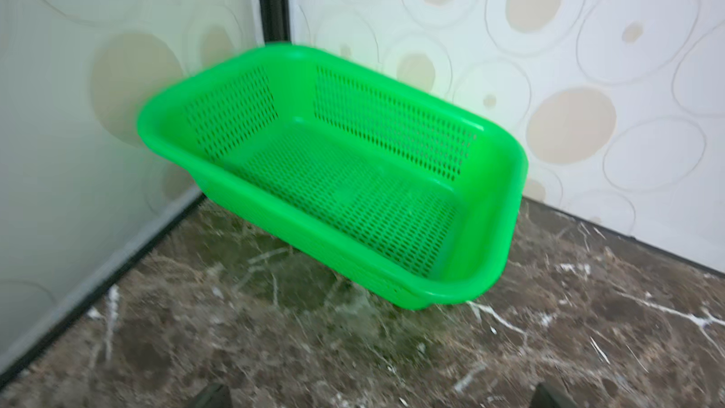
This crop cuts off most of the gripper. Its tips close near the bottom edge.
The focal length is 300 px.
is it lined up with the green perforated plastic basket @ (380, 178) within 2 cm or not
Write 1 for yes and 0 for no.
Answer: 0
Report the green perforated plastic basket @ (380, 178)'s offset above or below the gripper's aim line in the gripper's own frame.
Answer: Down by 42 mm.
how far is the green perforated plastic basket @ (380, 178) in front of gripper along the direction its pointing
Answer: Roughly 349 mm.
